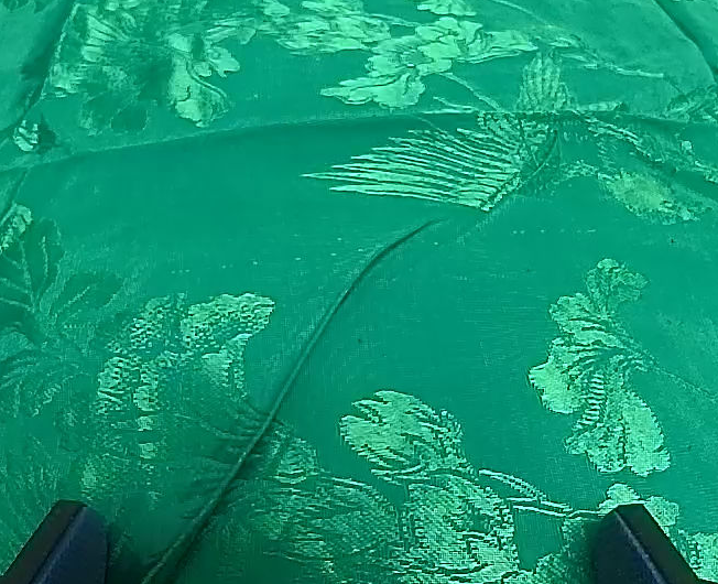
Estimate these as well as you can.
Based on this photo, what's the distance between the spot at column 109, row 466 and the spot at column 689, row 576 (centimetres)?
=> 10.6 cm
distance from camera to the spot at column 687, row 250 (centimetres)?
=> 16.4 cm
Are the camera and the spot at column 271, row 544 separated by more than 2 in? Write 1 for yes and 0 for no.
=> 1
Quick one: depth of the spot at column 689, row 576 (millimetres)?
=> 85 mm
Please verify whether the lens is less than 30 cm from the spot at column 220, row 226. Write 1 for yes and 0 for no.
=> 1
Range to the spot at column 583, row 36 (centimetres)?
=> 23.7 cm
